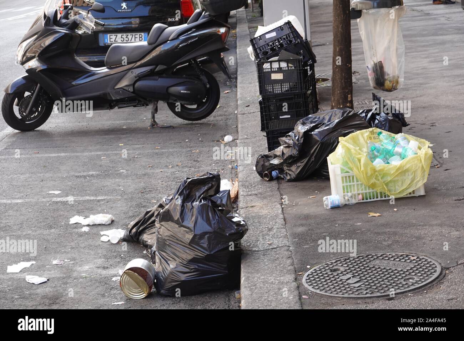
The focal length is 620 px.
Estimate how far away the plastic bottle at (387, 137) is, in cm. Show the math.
Edge pixels: (376, 134), (394, 141)
Real size ≈ 15.7 cm
Apparent size = √((394 - 376)² + (141 - 134)²) = 19 px
Distance from the camera = focal length × real size / apparent size = 620 × 15.7 / 19 = 512.3 cm
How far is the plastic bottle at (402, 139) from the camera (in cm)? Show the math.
Edge pixels: (395, 139), (408, 139)
Real size ≈ 10.4 cm
Apparent size = 408 - 395 = 13 px
Distance from the camera = focal length × real size / apparent size = 620 × 10.4 / 13 = 496.0 cm
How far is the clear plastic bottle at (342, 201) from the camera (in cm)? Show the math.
Edge pixels: (323, 203), (360, 196)
Real size ≈ 29.4 cm
Apparent size = √((360 - 323)² + (203 - 196)²) = 38 px
Distance from the camera = focal length × real size / apparent size = 620 × 29.4 / 38 = 479.7 cm
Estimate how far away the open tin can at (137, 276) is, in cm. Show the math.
Edge pixels: (137, 258), (137, 299)
Real size ≈ 25.5 cm
Apparent size = 299 - 258 = 41 px
Distance from the camera = focal length × real size / apparent size = 620 × 25.5 / 41 = 385.6 cm
